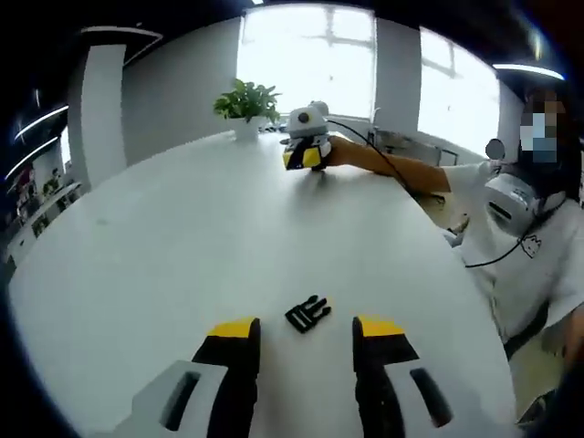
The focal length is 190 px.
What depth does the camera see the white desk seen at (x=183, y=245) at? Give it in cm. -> 19.0cm from the camera.
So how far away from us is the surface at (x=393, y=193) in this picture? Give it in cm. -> Depth: 33.6cm.
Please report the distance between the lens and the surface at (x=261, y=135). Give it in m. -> Depth: 1.079m.
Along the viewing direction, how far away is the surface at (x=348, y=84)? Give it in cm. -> The camera is 182.6cm from the surface at (x=348, y=84).
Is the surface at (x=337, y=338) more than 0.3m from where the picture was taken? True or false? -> false
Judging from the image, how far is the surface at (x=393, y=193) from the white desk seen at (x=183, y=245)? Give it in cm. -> 35.5cm
